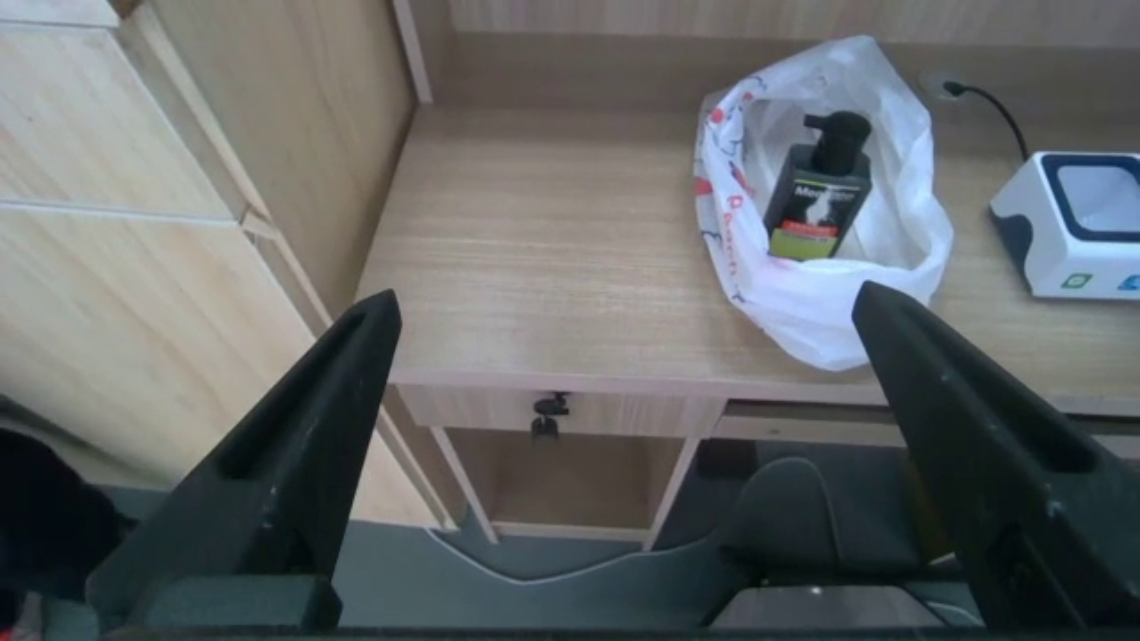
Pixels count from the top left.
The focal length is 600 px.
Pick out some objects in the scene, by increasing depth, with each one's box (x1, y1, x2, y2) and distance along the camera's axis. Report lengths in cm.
1. wooden cabinet: [0, 0, 460, 527], 37.2 cm
2. black pump bottle: [764, 110, 871, 260], 43.7 cm
3. white electronic device: [990, 151, 1140, 299], 45.7 cm
4. white plastic bag: [695, 36, 953, 370], 48.8 cm
5. wooden cabinet: [433, 427, 698, 548], 100.5 cm

